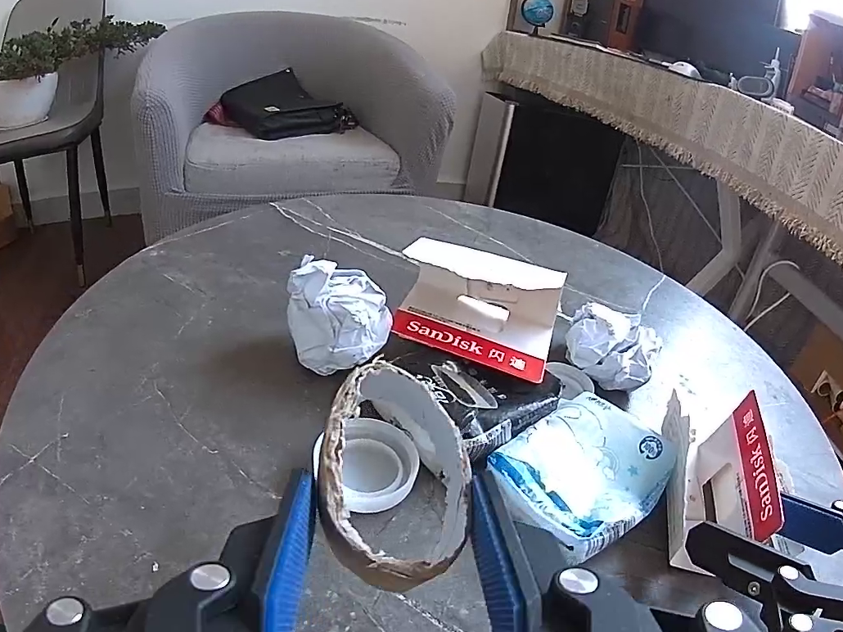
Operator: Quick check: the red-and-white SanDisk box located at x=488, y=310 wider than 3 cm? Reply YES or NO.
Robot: YES.
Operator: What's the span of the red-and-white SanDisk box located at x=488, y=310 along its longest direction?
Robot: 7.5 cm.
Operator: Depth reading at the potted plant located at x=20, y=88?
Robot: 87.4 cm.
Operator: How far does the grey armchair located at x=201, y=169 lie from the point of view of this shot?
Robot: 94.1 cm.
